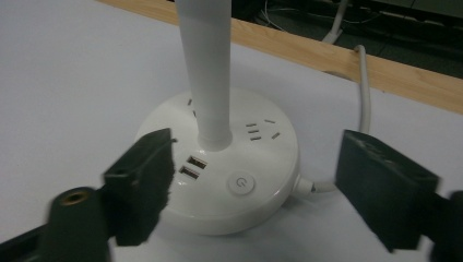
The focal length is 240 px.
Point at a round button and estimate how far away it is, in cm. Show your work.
Location: (241, 182)
Edge pixels: (228, 183), (253, 183)
Size in pixels = 253 − 228 = 25 px
True size ≈ 1.5 cm
Distance from the camera = focal length × true size / size in pixels = 240 × 1.5 / 25 = 14.4 cm
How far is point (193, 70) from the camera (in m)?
0.116
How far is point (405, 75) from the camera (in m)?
0.297
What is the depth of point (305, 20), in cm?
175.2
